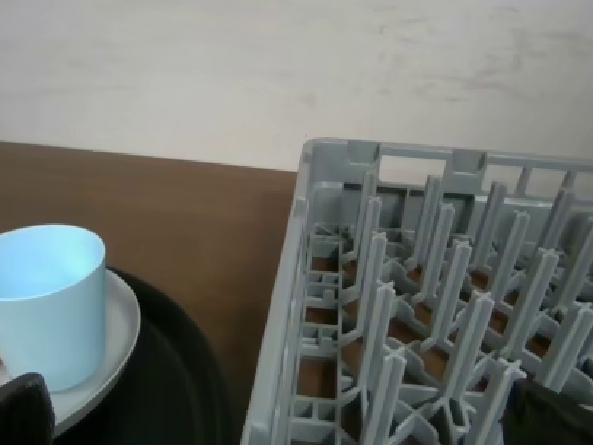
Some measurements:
Determine whether the point at [504, 66] or the point at [461, 153] is closer to the camera. Tell me briefly.
The point at [461, 153], I think.

Determine whether the point at [477, 232] or the point at [254, 16] is closer to the camera. Tell me briefly.
The point at [477, 232], I think.

Determine whether the point at [385, 315] or the point at [533, 80] is closer to the camera. Tell me briefly.
The point at [385, 315], I think.

Camera distance of the point at [61, 193]? Tell me briefly.
It's about 54.4 cm away.

Estimate the real-world distance between the point at [533, 80] and the point at [504, 66]. Tell me briefly.
It comes to 3.7 cm.

